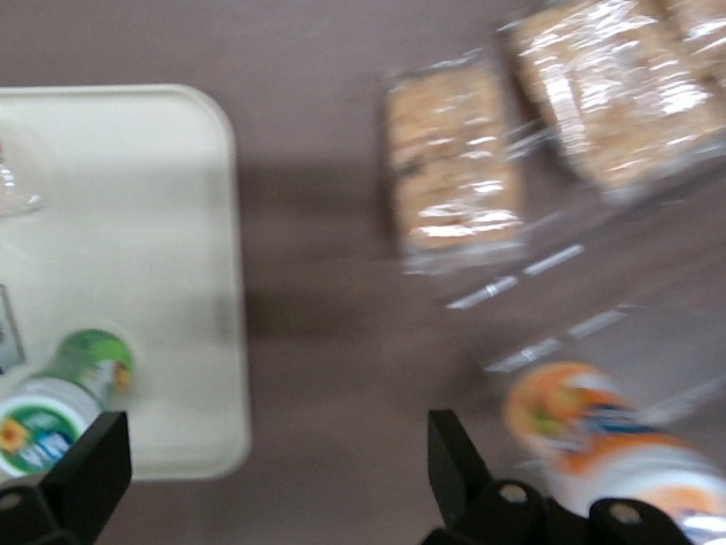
**Question:** Before approaching the tray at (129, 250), how far must I move horizontally and vertically to be lined up, in cm?
**Answer:** Left 11.0 cm, up 2.3 cm

**Question:** What is the remaining forward travel for the fingers to reach the tray, in cm?
**Answer:** 17.8 cm

